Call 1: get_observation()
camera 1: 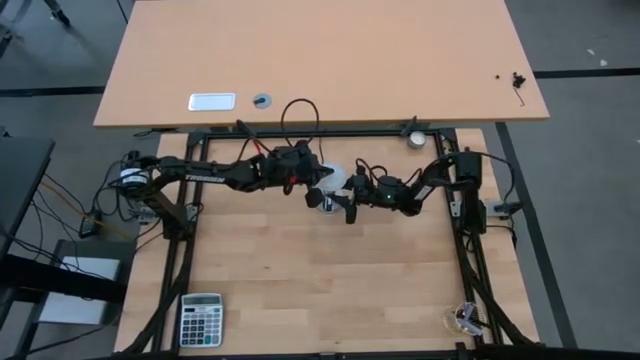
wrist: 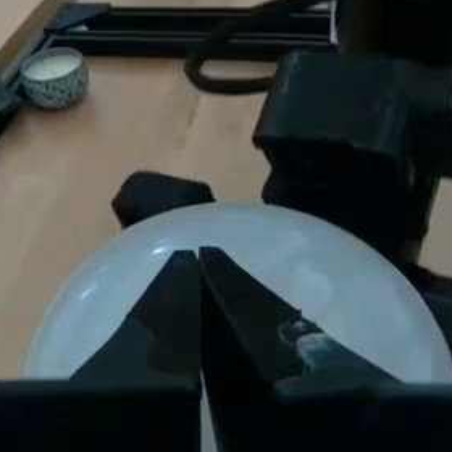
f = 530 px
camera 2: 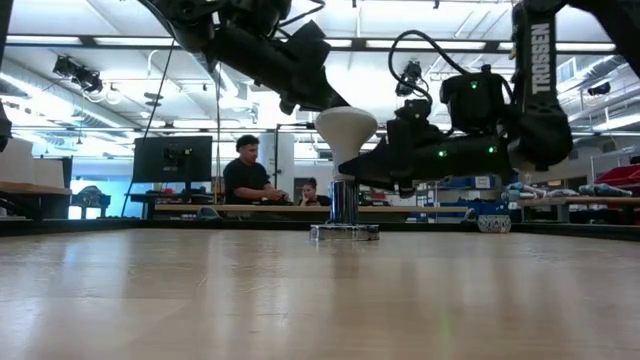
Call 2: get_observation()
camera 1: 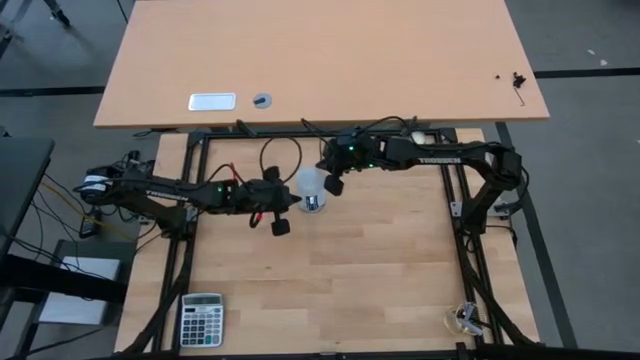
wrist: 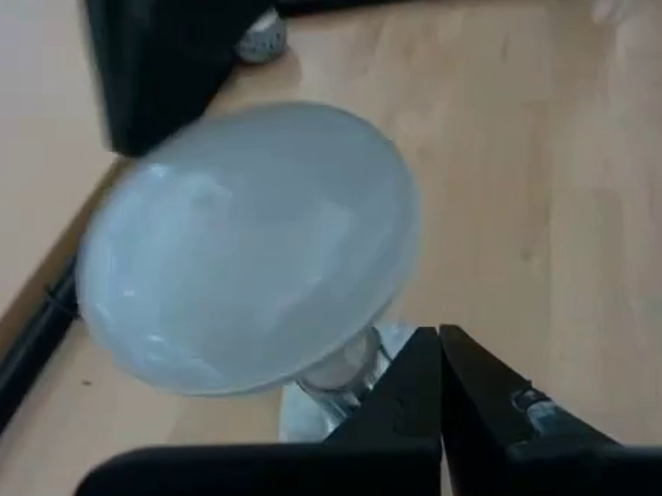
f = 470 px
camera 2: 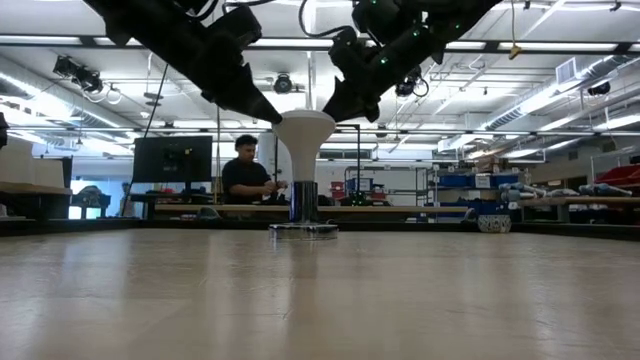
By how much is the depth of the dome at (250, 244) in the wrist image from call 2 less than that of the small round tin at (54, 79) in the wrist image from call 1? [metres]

0.288 m.

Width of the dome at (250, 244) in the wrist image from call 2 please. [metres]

0.094 m.

